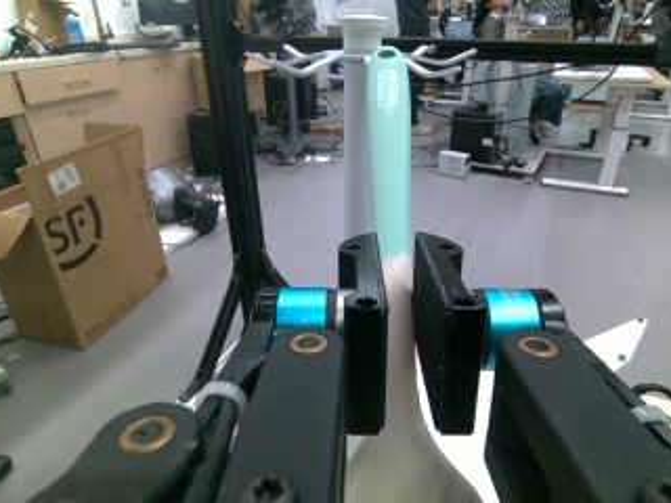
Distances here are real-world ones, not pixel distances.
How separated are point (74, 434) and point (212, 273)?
90.7cm

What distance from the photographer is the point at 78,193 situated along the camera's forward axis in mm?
1542

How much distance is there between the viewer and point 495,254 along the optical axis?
7.124ft

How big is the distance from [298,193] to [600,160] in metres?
2.329

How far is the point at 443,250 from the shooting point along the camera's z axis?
0.329ft

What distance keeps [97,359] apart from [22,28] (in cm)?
209.7

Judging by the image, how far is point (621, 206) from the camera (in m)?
2.634

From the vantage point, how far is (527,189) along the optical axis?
9.567 feet

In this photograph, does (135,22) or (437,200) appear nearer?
(437,200)

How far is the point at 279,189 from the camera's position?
300.5cm

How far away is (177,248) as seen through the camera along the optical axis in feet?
7.562

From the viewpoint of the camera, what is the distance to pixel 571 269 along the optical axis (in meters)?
2.024

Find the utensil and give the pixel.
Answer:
(391, 147)

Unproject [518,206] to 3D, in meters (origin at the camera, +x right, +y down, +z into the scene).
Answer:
(1.094, -0.269, 2.669)

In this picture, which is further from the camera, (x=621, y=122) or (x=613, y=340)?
(x=621, y=122)

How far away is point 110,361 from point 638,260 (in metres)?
2.280

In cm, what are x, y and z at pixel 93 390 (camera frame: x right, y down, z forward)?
(-76.7, 44.3, 146.6)

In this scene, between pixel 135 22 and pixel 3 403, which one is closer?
pixel 3 403
